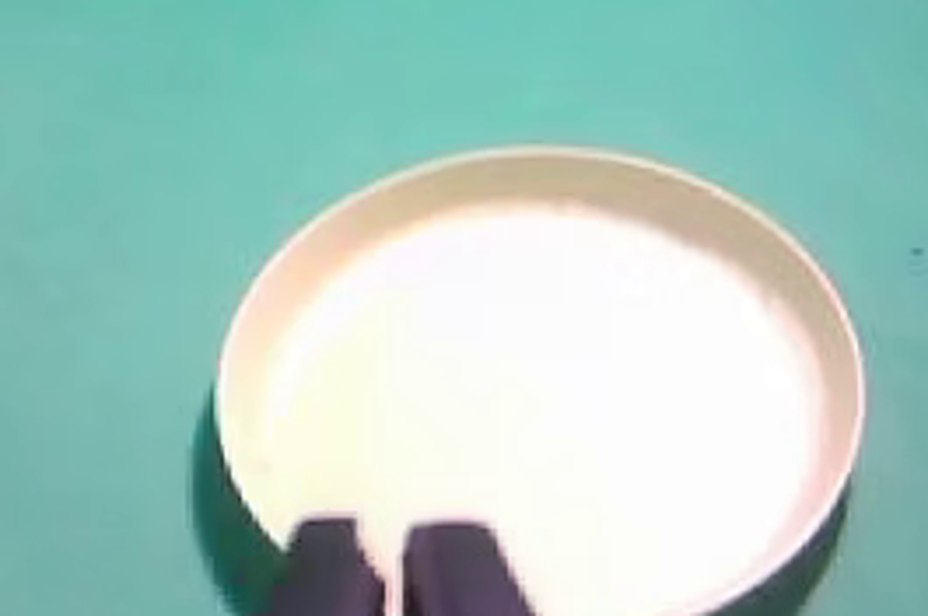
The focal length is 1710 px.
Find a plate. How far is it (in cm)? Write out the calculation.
Location: (562, 348)
Opposite edges: (234, 317), (848, 461)
Span in pixels = √((848 − 234)² + (461 − 317)²) = 631 px
Actual span ≈ 18.4 cm
Distance from the camera = focal length × actual span ÷ span in pixels = 1710 × 18.4 ÷ 631 = 49.9 cm
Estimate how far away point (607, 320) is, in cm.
53.4
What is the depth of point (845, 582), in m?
0.462
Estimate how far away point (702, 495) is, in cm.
48.3
